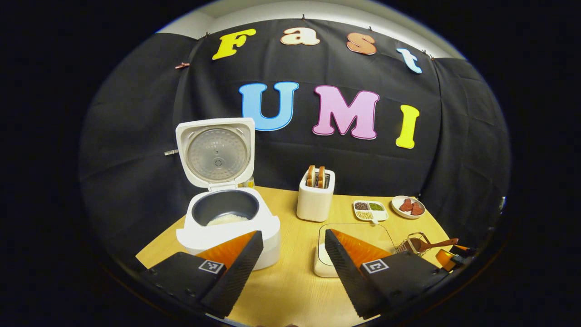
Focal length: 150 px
Out of pixel (211, 108) and pixel (295, 255), which is closer in?
pixel (295, 255)

Pixel (387, 153): less than 1000 millimeters from camera?
Yes.

So how much further back is pixel (273, 162) than pixel (244, 185), then (mm)? Number only.
237

what depth is pixel (193, 79) at
In mm, please. Number only.
618

How far does the camera sit from pixel (379, 112) (mm)? Number only.
585

